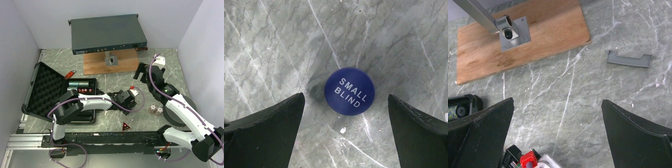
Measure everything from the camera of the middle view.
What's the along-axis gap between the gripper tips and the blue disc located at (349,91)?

0.7 cm

